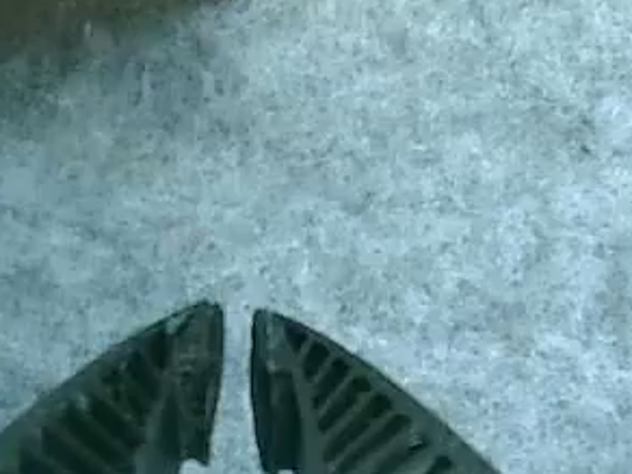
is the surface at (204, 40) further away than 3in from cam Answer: Yes.
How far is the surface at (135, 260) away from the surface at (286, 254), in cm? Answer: 2.3cm.
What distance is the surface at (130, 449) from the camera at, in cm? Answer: 10.3cm.
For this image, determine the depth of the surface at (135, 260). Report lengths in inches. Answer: 5.7in.
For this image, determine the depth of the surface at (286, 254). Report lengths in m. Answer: 0.151m.
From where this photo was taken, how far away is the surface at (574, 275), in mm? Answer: 162mm.
